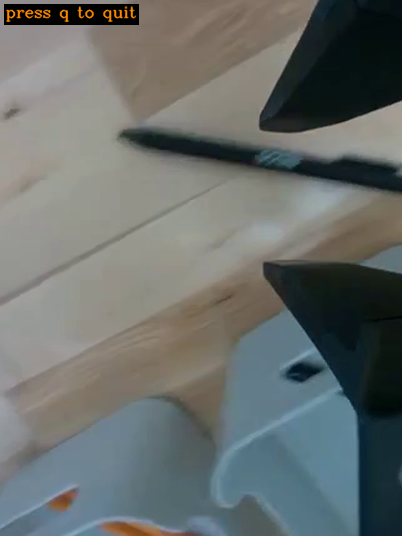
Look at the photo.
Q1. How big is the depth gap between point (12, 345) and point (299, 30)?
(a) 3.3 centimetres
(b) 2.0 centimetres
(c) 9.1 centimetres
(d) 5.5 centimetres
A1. d

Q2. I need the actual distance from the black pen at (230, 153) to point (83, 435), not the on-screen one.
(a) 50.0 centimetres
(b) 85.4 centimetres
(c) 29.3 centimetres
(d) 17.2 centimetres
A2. d

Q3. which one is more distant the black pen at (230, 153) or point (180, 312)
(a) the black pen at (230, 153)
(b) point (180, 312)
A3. b

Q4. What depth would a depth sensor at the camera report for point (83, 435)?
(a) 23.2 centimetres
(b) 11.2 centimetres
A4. a

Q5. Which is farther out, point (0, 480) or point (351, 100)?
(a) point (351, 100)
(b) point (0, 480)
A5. b

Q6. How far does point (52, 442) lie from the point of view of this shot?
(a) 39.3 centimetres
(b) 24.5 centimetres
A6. b

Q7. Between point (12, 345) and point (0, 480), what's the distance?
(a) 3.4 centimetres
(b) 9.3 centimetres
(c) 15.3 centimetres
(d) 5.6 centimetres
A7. b

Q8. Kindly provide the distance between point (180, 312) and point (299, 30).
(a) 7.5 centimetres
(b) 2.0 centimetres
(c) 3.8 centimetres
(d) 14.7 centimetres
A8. d

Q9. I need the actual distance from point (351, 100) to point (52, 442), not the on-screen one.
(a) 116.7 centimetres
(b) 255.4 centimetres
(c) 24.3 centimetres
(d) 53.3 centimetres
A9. c

